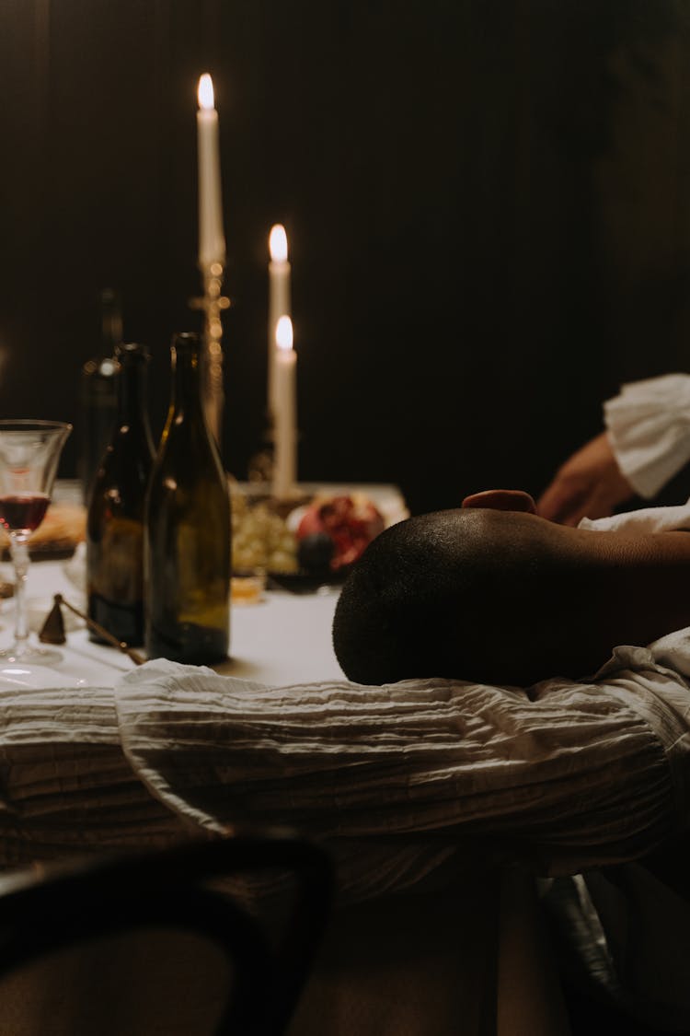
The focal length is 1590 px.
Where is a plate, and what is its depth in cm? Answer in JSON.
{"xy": [304, 580], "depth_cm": 168.5}
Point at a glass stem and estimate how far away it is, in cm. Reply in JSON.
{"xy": [19, 587], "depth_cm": 135.8}
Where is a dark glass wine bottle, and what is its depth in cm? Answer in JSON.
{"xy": [189, 529], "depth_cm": 138.9}
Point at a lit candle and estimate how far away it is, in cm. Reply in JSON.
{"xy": [276, 304], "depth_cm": 199.0}
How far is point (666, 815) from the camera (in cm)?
105.0
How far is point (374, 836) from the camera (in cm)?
104.7
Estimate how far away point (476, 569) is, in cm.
110.1
